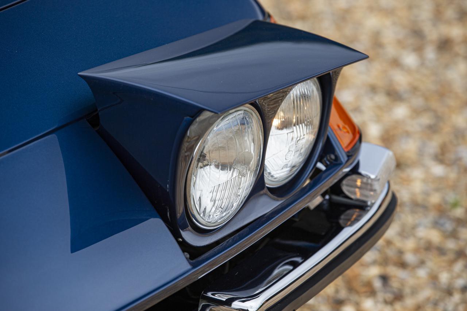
How far away from the viewer does the chrome trim strip near (306, 266) sit? I need it in mm. Return JSON.
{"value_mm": 823}
Tell me how far into the scene the orange turn signal lens near (343, 126) sits, measured from the camera. I need it in mm. Return JSON.
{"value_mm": 930}
Compare the depth of the spot at (191, 1) and the spot at (45, 90). Which is farther? Return JSON.
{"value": "spot at (191, 1)"}
how far between the chrome trim strip near (306, 266) and the headlight lens near (225, 167)
I need it in mm. Return JSON.
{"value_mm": 176}
What's the range from the camera to the headlight lens near (225, 167)? I need it in mm. Return JSON.
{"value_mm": 731}
